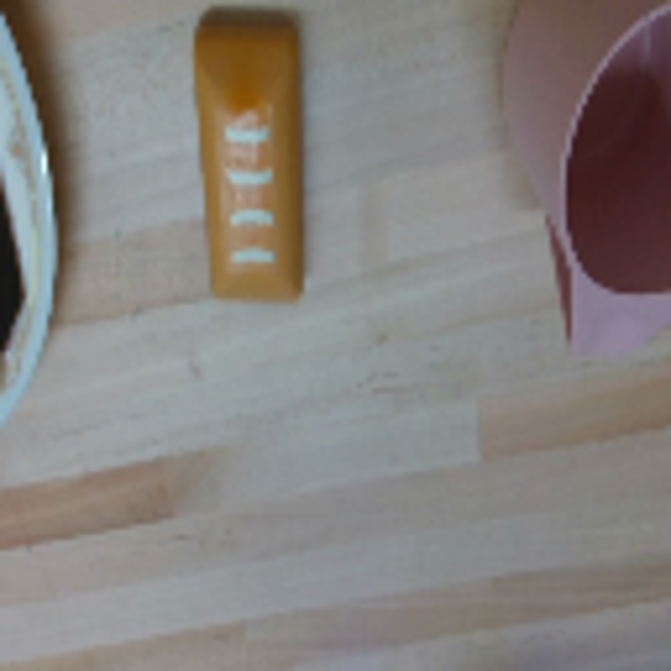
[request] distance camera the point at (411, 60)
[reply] 11.7 inches
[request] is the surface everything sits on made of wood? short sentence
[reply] Yes, it looks like wood.
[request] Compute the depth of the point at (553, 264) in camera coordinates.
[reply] 13.0 inches
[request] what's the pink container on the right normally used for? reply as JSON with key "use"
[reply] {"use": "holding liquids or other contents"}
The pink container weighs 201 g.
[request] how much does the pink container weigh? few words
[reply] 201 g
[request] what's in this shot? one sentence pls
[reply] A light wooden surface with an orange-brown block with pale marks on it, a pink cup-like container at the right edge, and part of a white-rimmed round vessel at the left edge.
